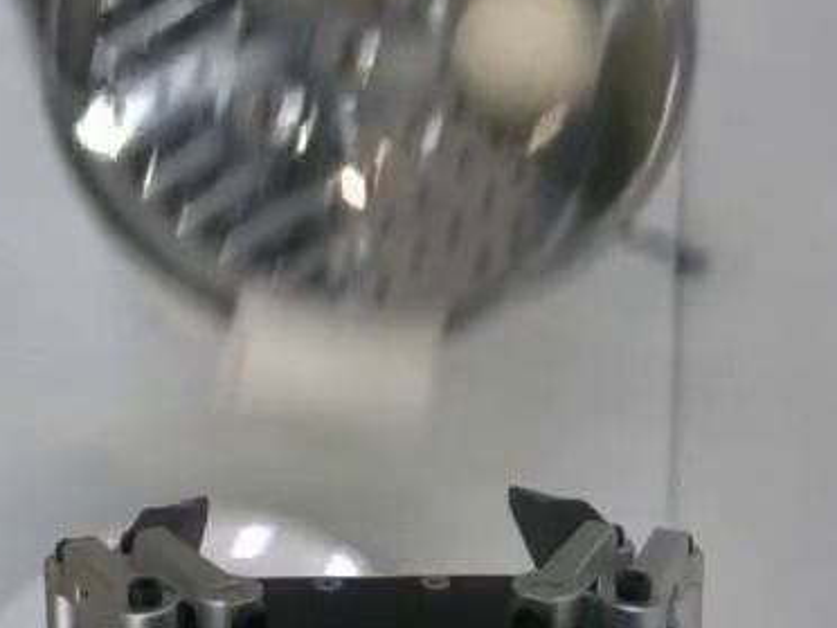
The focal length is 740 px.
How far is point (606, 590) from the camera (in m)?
0.159
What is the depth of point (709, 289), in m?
0.565
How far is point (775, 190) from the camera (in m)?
0.591
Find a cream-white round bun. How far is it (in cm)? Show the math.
Pixel: (527, 41)
Endpoints: (453, 49), (597, 49)
Apparent size = 597 - 453 = 144 px
Physical size ~ 7.0 cm
Depth = focal length * physical size / apparent size = 740 * 7.0 / 144 = 36.0 cm
